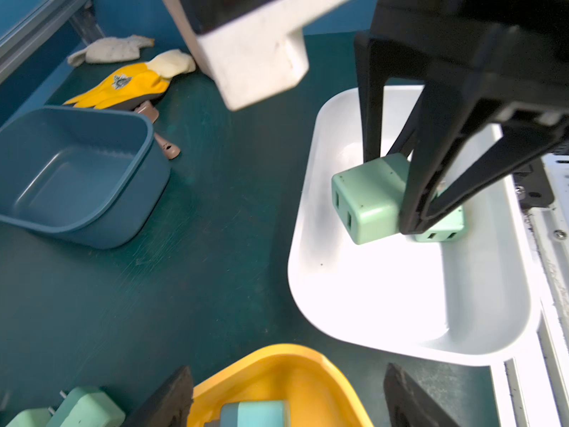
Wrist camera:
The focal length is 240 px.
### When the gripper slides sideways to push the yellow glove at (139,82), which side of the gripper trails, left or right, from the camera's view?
right

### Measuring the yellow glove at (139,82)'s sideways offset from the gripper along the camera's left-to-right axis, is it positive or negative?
negative

